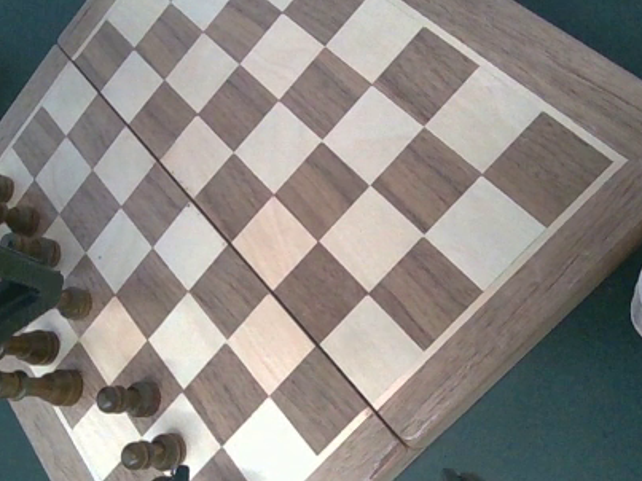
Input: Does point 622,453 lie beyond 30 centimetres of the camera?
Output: No.
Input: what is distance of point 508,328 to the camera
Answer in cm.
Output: 21.1
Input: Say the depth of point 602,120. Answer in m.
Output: 0.216
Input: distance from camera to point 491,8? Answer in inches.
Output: 9.6
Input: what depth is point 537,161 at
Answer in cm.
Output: 22.2
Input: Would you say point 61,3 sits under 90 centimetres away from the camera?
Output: Yes.
